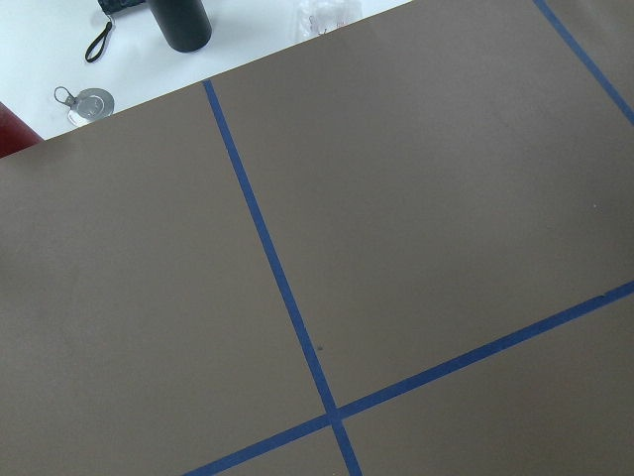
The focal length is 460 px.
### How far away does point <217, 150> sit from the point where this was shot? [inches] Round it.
Somewhere near 20in.

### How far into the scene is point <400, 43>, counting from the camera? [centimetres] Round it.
Depth: 54cm.

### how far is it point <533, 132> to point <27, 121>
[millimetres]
About 683mm apart.

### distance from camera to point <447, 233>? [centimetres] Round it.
Roughly 46cm from the viewpoint.

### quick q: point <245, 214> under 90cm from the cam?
Yes.

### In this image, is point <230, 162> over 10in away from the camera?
Yes.

